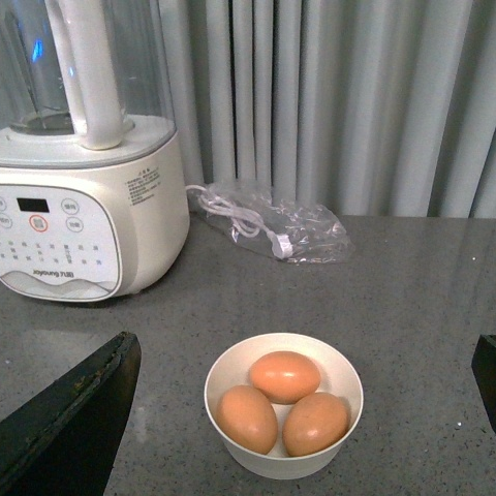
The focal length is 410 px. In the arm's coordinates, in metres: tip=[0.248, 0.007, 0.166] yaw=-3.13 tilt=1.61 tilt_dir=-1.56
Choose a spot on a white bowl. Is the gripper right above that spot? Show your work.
White bowl: at (286, 466)
Spot straight below the gripper: below the image
Gap right in the image ≈ 0.000 m
Gap up in the image ≈ 0.095 m
Image right, in the arm's axes = (cos(yaw), sin(yaw)) = (cos(-3.13), sin(-3.13)) = (-1.000, -0.012)
Image up, in the arm's axes = (-sin(yaw), cos(yaw)) = (0.012, -1.000)
Move = gap right × image right + gap up × image up = 0.000 × (-1.000, -0.012) + 0.095 × (0.012, -1.000) = (0.001, -0.095) m
Goal = tip + move = (0.248, 0.007) + (0.001, -0.095) = (0.249, -0.088) m
Distance to move = √(0.001² + (-0.095)²) = 0.095 m
Lined up (within 0.02 m)? 0.095 ≥ 0.02, so no
